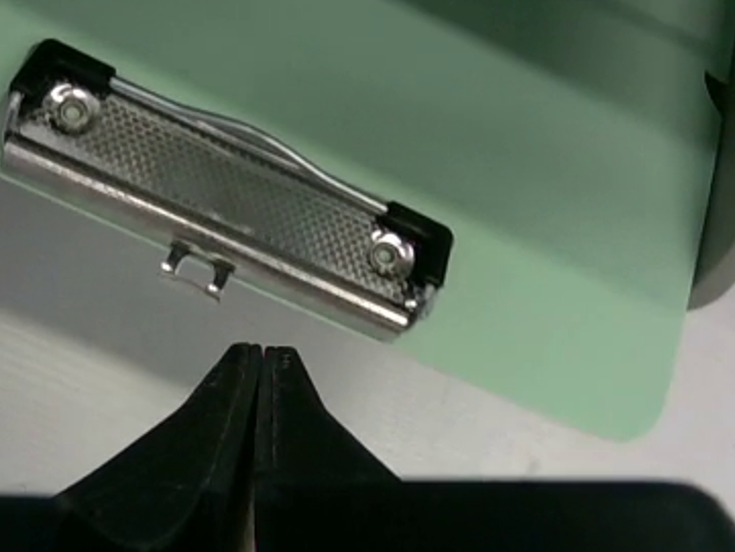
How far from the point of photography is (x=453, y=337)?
0.17 metres

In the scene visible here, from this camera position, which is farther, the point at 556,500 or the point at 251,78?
the point at 251,78

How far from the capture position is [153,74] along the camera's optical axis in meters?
0.16

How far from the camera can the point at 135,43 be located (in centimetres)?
16.2

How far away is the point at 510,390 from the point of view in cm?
17.5

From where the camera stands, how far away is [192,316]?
0.28 meters

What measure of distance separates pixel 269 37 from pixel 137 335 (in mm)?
139

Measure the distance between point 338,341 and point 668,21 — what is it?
153 mm

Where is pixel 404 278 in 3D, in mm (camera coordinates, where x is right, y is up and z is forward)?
(7, 0, 166)

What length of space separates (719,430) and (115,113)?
28.8cm

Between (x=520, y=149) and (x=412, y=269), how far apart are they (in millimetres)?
45

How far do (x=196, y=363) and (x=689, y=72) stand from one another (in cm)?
18.0

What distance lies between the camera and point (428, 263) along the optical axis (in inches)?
6.64

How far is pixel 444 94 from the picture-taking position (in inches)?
7.41

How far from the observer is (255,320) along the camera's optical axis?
291 mm

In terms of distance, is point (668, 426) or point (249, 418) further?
point (668, 426)

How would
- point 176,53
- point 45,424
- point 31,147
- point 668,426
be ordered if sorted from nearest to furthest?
1. point 31,147
2. point 176,53
3. point 45,424
4. point 668,426

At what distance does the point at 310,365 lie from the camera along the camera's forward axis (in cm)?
29.4

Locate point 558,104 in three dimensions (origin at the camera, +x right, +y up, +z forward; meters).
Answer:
(0.046, 0.042, 0.198)

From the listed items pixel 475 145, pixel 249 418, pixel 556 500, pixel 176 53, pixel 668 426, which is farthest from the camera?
pixel 668 426

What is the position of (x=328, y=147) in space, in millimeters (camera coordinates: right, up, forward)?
(-9, 28, 174)

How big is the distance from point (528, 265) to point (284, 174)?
6.0 centimetres

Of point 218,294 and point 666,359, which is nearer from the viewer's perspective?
point 218,294
